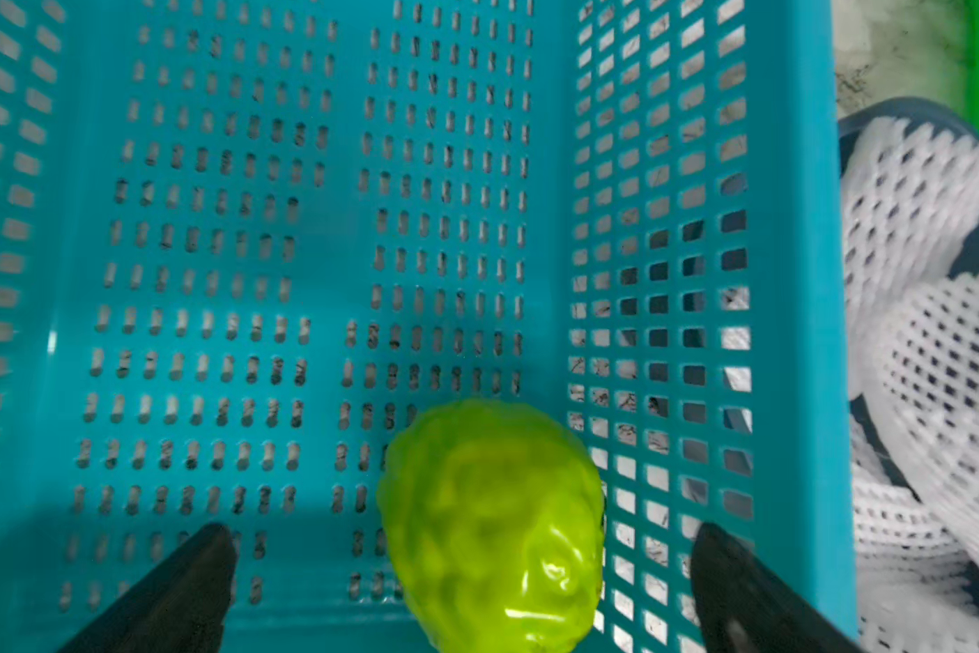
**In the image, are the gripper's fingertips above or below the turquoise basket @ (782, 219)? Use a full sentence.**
In the image, the gripper's fingertips are below the turquoise basket @ (782, 219).

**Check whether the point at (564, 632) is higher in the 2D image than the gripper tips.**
No.

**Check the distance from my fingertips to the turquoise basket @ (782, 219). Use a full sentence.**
The turquoise basket @ (782, 219) is located 0.114 metres from the end effector's fingertips.

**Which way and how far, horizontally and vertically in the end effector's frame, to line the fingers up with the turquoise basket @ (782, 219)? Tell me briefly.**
Go 0.088 metres to the right and 0.046 metres up.

